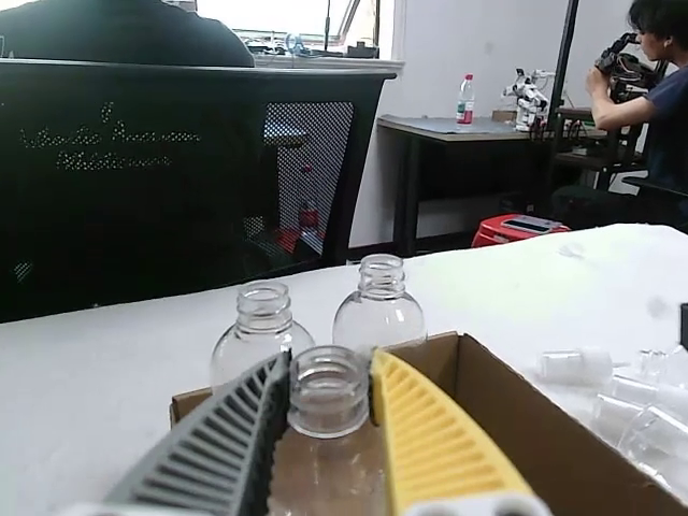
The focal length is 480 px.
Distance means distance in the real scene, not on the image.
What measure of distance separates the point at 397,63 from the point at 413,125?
1.151ft

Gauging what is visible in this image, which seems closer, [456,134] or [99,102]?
[99,102]

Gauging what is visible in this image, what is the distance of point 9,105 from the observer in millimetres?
458

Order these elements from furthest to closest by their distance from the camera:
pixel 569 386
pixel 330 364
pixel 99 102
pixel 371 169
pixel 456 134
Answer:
pixel 371 169
pixel 456 134
pixel 99 102
pixel 569 386
pixel 330 364

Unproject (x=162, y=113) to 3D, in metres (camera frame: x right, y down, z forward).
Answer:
(-0.195, -0.155, 0.518)

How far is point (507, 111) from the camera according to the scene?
2382 mm

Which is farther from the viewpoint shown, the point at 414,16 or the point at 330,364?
the point at 414,16

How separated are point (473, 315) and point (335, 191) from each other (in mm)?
312

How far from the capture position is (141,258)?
2.020 feet

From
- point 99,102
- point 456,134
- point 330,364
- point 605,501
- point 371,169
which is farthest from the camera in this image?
point 371,169

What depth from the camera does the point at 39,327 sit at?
42.3cm

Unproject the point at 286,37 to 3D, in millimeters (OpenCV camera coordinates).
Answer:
(-271, -1007, 2212)

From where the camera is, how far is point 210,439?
0.09m

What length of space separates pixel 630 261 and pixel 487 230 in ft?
4.13

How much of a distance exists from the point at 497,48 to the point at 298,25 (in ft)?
3.22

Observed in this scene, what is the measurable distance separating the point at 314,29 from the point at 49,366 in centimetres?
220.4

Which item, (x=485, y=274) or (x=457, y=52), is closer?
(x=485, y=274)

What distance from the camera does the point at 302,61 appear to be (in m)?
2.21

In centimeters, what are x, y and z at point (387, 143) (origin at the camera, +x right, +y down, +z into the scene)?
(21.0, -58.3, 245.4)

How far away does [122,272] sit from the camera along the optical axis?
0.61m

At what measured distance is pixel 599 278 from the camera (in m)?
0.50

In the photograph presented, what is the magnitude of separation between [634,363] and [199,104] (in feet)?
1.55

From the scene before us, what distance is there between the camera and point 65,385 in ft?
1.13
